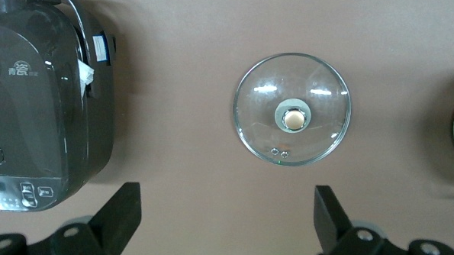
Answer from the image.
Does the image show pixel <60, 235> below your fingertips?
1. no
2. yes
2.
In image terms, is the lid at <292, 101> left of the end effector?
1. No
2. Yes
1.
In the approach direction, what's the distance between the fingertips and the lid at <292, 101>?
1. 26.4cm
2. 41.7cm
2.
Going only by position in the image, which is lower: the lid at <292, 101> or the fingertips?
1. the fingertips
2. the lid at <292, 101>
1.
